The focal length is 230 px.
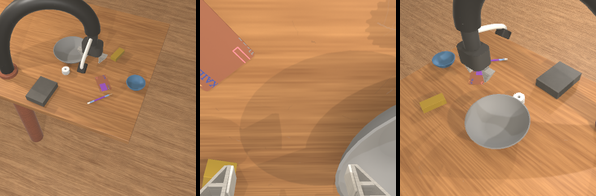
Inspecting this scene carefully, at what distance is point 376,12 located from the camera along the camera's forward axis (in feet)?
0.492

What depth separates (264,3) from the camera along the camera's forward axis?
0.140 metres

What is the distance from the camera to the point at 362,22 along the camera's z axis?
0.154m

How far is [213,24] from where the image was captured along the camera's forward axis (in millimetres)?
145

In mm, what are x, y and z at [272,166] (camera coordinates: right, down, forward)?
(-29, 77, 251)

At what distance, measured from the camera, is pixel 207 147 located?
0.223 metres

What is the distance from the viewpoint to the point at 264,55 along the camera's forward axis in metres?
0.163

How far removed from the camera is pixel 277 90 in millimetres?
184

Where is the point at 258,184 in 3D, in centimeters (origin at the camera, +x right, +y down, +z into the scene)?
(-4.9, 10.8, 27.5)

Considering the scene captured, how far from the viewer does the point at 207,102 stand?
0.612 feet

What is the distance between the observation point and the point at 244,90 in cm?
18.2

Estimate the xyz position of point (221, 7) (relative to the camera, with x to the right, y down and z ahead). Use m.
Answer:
(-0.048, -0.056, 0.139)
